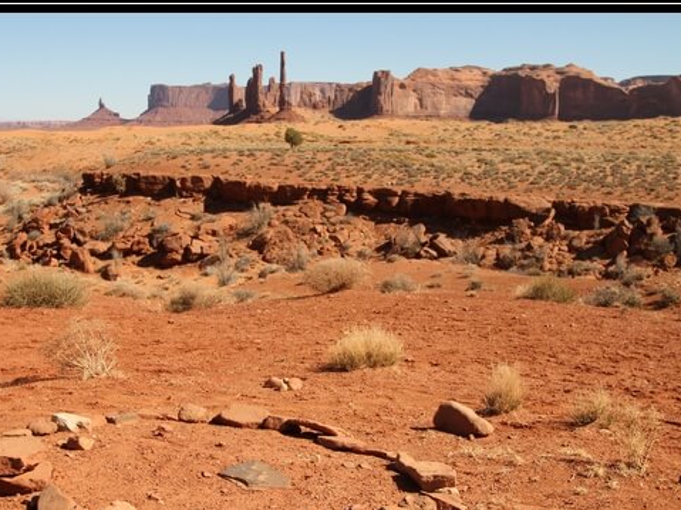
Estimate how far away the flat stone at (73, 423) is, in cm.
659.0
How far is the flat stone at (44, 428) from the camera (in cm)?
646.5
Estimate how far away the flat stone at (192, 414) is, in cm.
719.9
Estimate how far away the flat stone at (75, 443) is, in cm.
617.6
